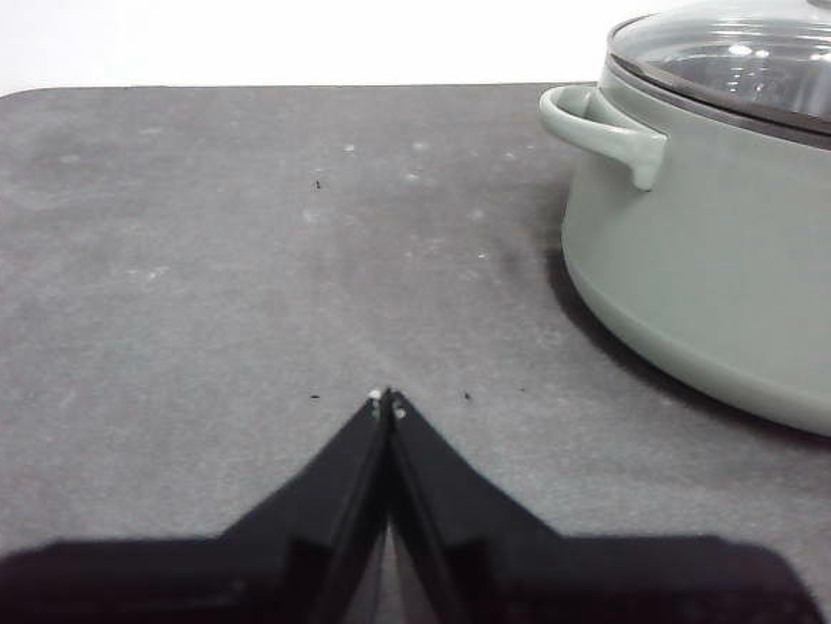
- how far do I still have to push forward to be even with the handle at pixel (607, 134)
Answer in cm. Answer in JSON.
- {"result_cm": 15.8}
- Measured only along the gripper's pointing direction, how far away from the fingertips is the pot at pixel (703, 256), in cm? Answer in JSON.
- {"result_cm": 13.5}
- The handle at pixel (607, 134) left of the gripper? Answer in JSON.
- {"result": false}
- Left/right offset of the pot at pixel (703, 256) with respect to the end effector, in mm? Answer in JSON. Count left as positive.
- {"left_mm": -128}
